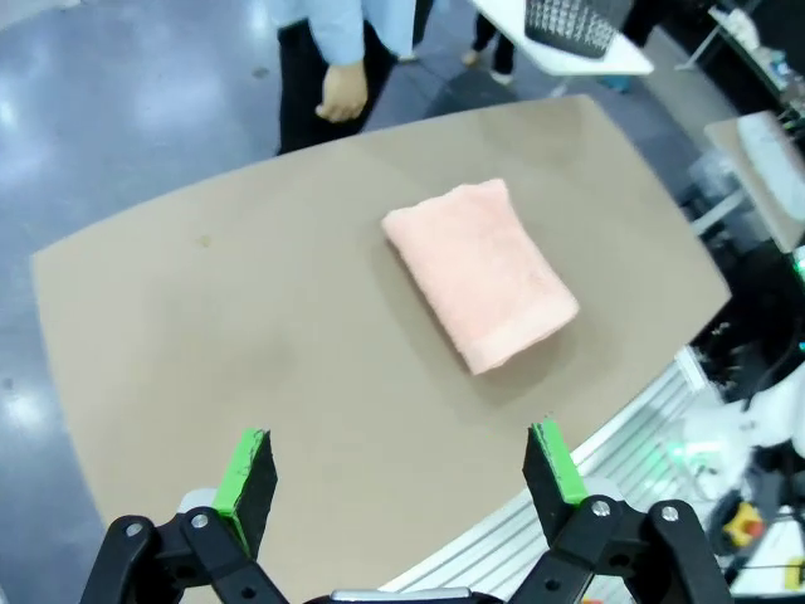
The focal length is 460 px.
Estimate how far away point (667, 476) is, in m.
0.80
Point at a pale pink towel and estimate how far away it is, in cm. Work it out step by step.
Position in the image: (496, 295)
Opposite edges: (438, 198), (528, 345)
Size in the image = sqrt((528 - 438)^2 + (345 - 198)^2) = 172 px
Actual size: about 23.7 cm
Distance from the camera = focal length * actual size / size in the image = 460 * 23.7 / 172 = 63.4 cm
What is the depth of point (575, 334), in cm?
68.0
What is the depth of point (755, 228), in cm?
247.0
